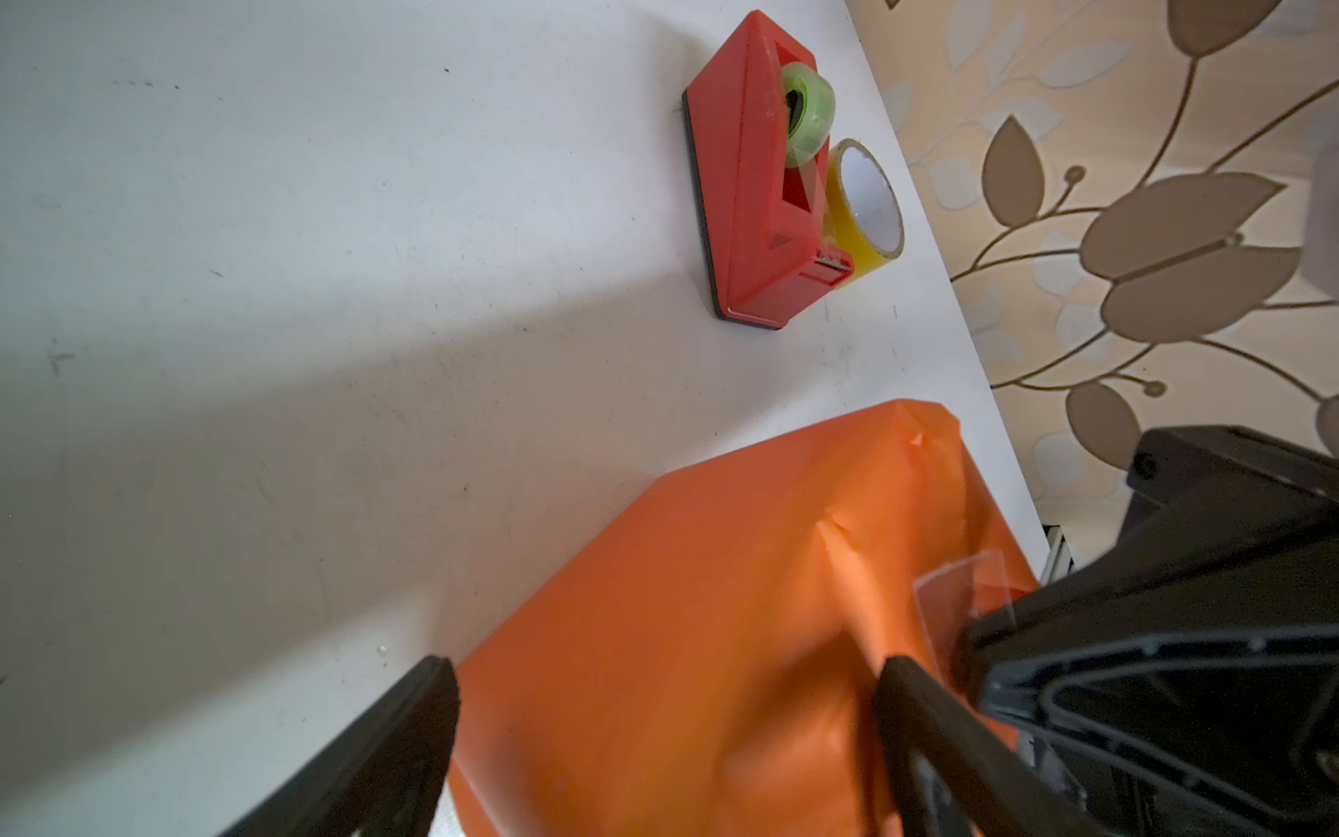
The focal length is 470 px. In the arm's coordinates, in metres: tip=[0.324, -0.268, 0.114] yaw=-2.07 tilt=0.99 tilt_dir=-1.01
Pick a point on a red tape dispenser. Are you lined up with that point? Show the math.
Red tape dispenser: at (754, 197)
Spot straight below the gripper: (664, 688)
Offset right in the image: about 0.101 m
Offset up in the image: about 0.213 m
Image right, in the arm's axes = (cos(yaw), sin(yaw)) = (cos(-2.07), sin(-2.07)) = (-0.479, -0.878)
Image up, in the arm's axes = (-sin(yaw), cos(yaw)) = (0.878, -0.479)
Move = offset right * image right + offset up * image up = 0.101 * (-0.479, -0.878) + 0.213 * (0.878, -0.479) = (0.139, -0.191) m
Target = tip + move = (0.324, -0.268) + (0.139, -0.191) = (0.463, -0.459) m
Distance to move = sqrt(0.139^2 + (-0.191)^2) = 0.236 m
Lined up (within 0.02 m)? 0.236 >= 0.02, so no
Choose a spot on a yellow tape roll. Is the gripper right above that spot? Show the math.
Yellow tape roll: at (866, 218)
Spot straight below the gripper: (664, 688)
Offset right in the image: about 0.220 m
Offset up in the image: about 0.260 m
Image right, in the arm's axes = (cos(yaw), sin(yaw)) = (cos(-2.07), sin(-2.07)) = (-0.479, -0.878)
Image up, in the arm's axes = (-sin(yaw), cos(yaw)) = (0.878, -0.479)
Move = offset right * image right + offset up * image up = 0.220 * (-0.479, -0.878) + 0.260 * (0.878, -0.479) = (0.123, -0.318) m
Target = tip + move = (0.324, -0.268) + (0.123, -0.318) = (0.447, -0.586) m
Distance to move = sqrt(0.123^2 + (-0.318)^2) = 0.341 m
Lined up (within 0.02 m)? 0.341 >= 0.02, so no
